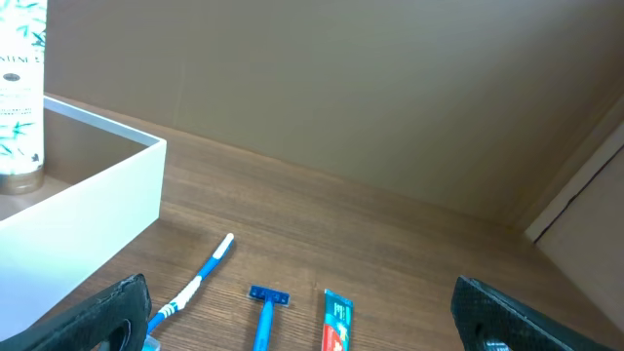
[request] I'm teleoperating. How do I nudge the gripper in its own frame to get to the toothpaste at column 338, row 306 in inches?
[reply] 1 right / 7 down / 7 forward
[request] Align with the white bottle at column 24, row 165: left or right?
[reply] left
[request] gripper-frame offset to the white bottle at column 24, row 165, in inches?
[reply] 12 left / 2 down / 9 forward
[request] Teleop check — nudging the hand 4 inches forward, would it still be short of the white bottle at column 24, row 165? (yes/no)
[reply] yes
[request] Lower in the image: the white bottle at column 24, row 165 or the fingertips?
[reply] the fingertips
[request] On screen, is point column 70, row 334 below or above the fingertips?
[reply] below
